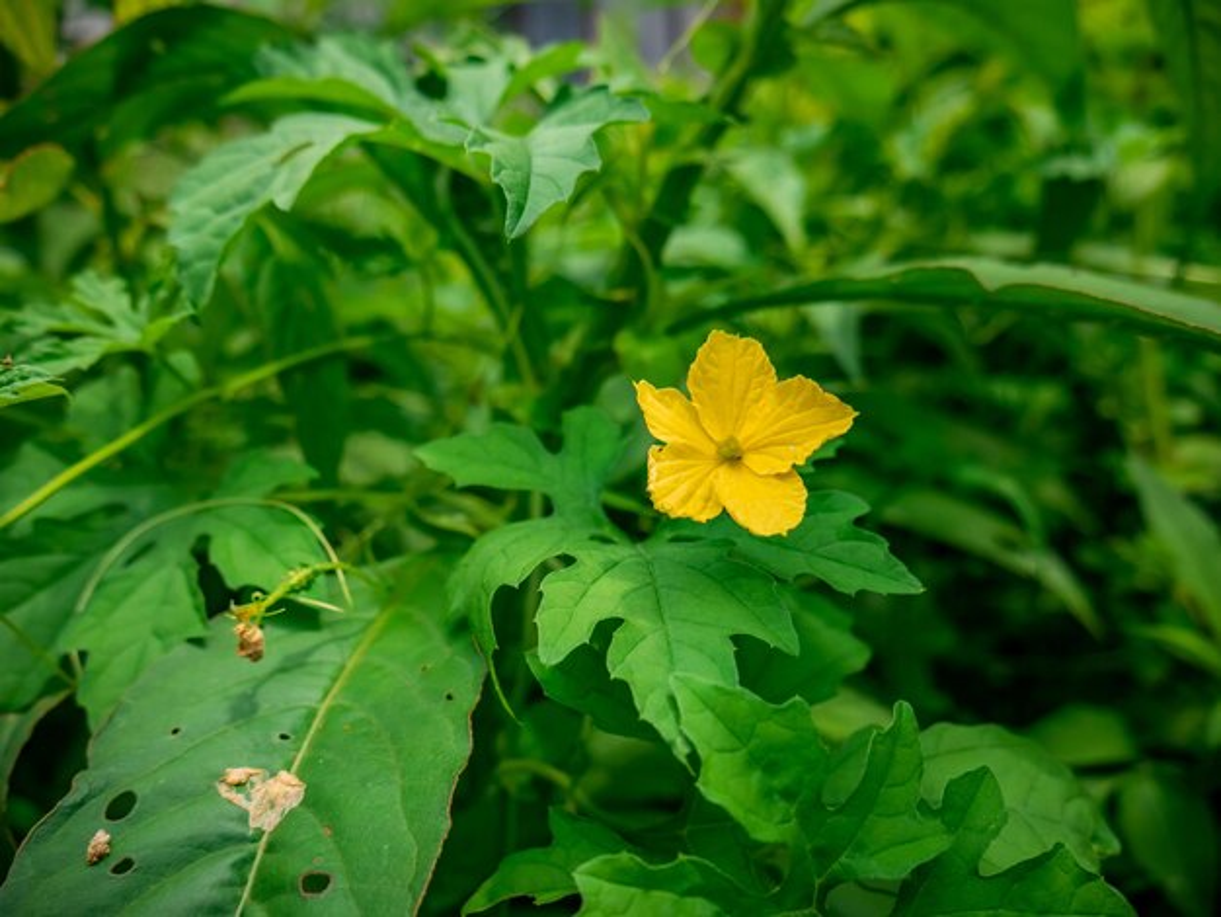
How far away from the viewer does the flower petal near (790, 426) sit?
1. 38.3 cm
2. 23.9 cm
2. 23.9 cm

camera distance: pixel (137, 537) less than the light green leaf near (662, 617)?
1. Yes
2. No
2. No

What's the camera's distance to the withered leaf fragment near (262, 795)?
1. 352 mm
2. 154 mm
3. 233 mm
3. 233 mm

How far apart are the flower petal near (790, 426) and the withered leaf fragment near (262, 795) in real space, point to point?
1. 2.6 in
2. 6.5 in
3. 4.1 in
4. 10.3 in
3. 4.1 in

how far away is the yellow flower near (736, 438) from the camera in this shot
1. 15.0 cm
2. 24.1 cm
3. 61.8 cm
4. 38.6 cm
2. 24.1 cm

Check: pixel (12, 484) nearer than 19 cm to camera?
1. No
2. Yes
1. No

